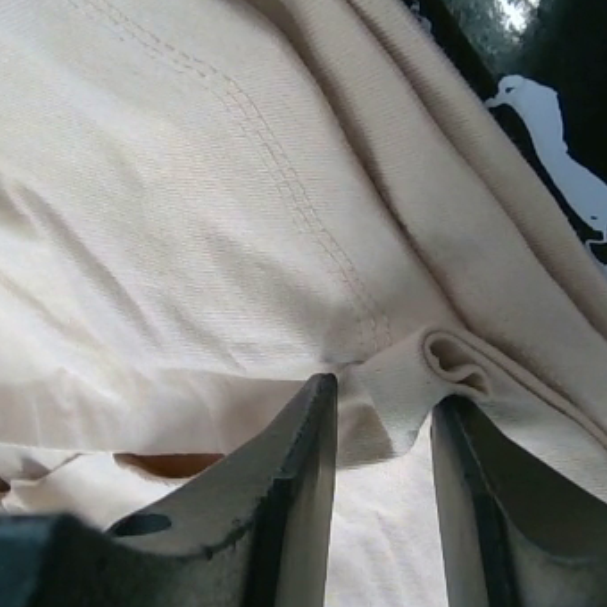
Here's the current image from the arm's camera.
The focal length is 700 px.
Hey, is the hem at pixel (418, 384) within 40 millimetres of your fingertips right now? (Y/N) -> Y
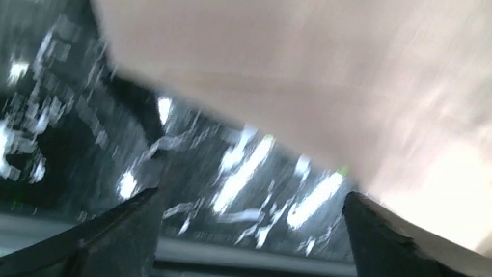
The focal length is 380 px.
Hey, is the blurred tan cloth at pixel (335, 40) within 30 millimetres of your fingertips right now? (Y/N) -> N
